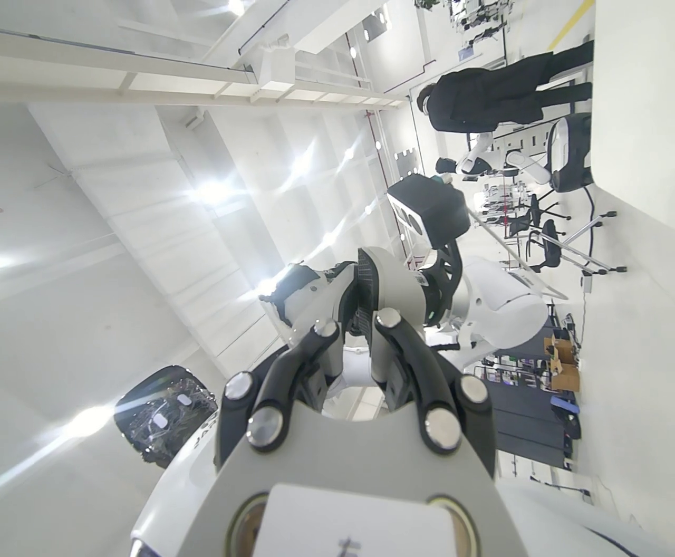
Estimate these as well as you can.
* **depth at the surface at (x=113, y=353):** 3.77 metres.
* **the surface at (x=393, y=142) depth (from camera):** 7.39 metres.
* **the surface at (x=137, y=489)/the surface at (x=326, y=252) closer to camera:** The surface at (x=137, y=489).
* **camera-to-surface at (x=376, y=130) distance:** 7.39 metres.
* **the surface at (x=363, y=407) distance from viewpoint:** 6.00 metres.
